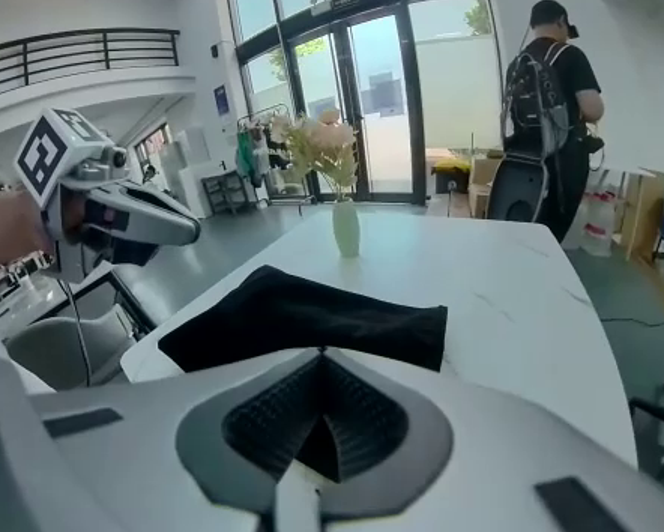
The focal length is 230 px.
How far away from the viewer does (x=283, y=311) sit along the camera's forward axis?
29.6 cm

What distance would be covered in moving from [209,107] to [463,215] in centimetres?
409.2

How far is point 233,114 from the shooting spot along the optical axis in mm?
2874

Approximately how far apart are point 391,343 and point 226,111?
404.9 centimetres

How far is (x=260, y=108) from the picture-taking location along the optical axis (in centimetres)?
293.8

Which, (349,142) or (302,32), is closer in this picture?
(349,142)

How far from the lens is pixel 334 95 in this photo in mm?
2453

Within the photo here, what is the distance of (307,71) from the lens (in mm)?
2385

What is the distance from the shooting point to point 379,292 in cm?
39.1

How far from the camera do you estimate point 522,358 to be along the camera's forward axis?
23.3 cm

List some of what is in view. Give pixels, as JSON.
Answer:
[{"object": "dark backpack", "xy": [555, 84]}]

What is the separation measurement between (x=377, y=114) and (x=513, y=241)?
8.761 ft

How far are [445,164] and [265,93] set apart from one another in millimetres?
2798

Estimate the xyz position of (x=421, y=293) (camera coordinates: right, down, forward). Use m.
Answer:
(0.149, 0.048, 0.369)

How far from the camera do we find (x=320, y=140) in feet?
1.196

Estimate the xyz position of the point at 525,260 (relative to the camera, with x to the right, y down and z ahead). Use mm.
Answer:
(386, 1, 380)

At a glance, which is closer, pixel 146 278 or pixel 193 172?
pixel 146 278

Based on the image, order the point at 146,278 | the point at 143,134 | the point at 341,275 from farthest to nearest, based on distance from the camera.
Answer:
the point at 143,134, the point at 146,278, the point at 341,275
